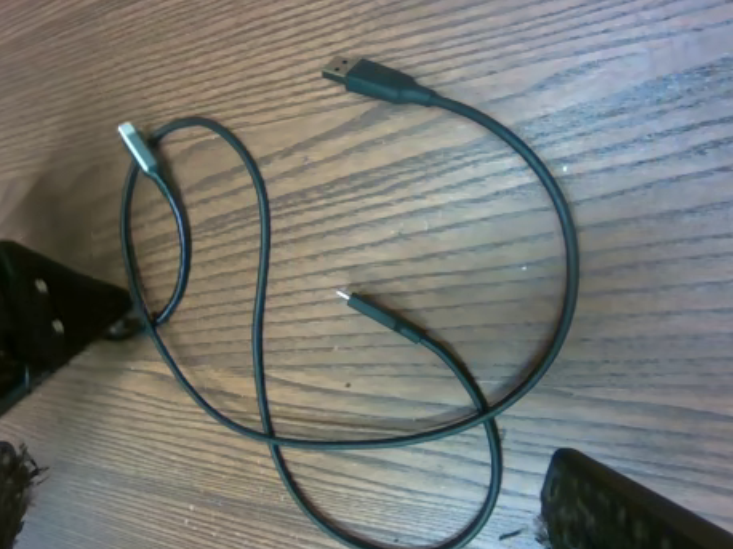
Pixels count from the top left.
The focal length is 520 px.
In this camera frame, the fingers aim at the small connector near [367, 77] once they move up.
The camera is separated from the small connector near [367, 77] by 9 inches.
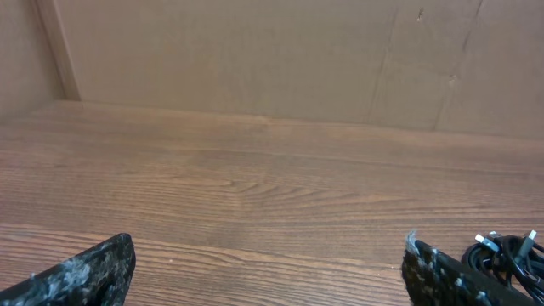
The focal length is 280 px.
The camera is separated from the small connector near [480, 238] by 12 inches.
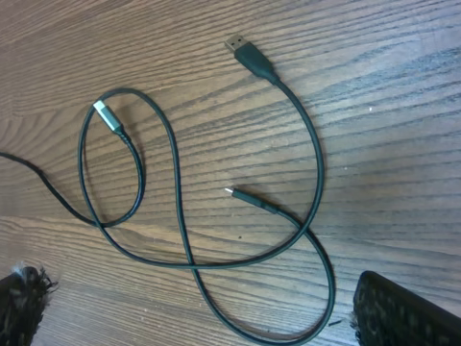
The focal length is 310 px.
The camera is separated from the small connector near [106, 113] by 11 inches.
